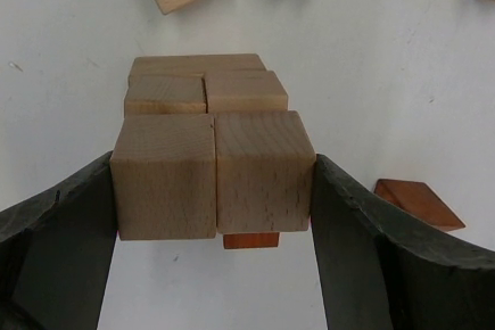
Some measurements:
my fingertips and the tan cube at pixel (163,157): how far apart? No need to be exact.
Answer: About 1 inch.
